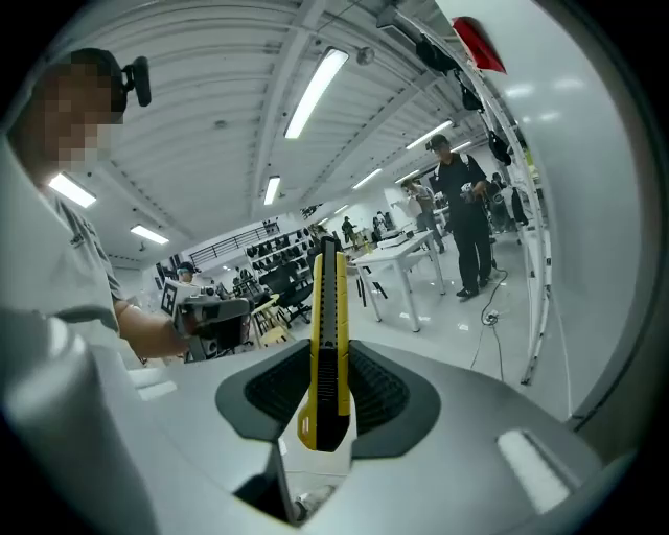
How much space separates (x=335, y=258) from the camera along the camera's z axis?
0.123m

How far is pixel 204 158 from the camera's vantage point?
1625mm

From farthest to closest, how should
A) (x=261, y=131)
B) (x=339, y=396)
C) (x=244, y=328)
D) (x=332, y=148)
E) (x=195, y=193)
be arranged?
(x=332, y=148)
(x=195, y=193)
(x=261, y=131)
(x=244, y=328)
(x=339, y=396)

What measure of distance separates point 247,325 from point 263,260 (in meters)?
4.323

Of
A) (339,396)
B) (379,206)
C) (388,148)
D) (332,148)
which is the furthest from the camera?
(379,206)

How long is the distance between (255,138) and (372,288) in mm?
3036

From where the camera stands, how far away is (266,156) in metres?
2.032

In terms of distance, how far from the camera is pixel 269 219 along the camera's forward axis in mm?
4302

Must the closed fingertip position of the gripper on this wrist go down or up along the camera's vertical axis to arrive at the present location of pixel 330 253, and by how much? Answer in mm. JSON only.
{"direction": "up", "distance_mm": 62}

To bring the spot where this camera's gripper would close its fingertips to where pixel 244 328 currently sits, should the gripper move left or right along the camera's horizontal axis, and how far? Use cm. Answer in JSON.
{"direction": "left", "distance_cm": 15.9}

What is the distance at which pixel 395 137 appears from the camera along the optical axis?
3.050 metres

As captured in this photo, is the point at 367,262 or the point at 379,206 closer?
the point at 367,262

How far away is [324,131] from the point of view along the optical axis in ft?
7.355

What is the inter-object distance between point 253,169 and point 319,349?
327.3 cm

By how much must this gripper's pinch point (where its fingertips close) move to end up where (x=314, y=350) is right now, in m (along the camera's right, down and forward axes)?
(-0.006, 0.004, -0.009)

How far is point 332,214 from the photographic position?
4507 mm

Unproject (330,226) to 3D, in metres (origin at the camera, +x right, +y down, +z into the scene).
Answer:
(-0.102, -1.133, 4.519)

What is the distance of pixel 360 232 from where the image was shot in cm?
445.9

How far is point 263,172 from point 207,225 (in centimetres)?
232.1

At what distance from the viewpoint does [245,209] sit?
390.1cm

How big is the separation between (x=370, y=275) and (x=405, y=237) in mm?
544

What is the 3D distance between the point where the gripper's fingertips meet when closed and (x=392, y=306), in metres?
2.069

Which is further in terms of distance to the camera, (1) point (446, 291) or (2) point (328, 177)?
(2) point (328, 177)

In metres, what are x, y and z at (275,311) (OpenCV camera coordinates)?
(-1.105, 0.881, 2.798)

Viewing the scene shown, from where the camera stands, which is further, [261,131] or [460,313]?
[261,131]

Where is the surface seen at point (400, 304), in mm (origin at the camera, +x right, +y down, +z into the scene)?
(861, 513, 1925)

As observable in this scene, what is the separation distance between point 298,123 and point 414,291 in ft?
8.638
